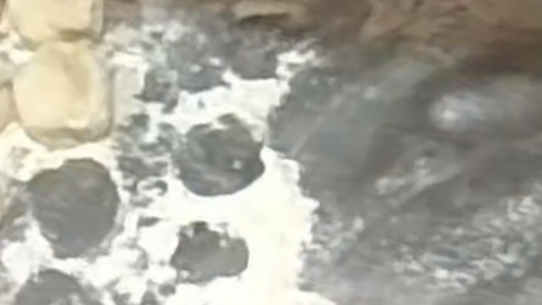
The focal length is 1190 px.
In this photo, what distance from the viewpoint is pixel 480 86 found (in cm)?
63.2

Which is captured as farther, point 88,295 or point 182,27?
point 182,27

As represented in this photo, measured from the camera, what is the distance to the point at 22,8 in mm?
616

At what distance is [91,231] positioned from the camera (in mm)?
580

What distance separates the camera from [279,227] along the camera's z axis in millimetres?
581

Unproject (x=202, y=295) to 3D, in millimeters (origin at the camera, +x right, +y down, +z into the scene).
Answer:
(-33, 68, 564)

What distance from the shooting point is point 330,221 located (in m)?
0.586

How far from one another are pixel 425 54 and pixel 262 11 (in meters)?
0.091

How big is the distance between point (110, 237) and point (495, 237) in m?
0.190

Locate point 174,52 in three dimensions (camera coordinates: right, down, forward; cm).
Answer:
(-5.1, -5.3, 63.0)

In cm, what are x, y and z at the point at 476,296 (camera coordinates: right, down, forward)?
(9.9, 7.0, 57.3)

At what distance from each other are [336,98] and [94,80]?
0.126 metres

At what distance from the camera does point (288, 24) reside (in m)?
0.641

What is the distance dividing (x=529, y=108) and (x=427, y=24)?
0.233ft

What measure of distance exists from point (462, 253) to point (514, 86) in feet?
0.341

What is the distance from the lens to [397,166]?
0.604m

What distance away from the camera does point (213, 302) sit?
1.842 ft

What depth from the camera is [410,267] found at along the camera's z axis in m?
0.579

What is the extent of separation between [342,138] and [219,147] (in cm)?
6.3
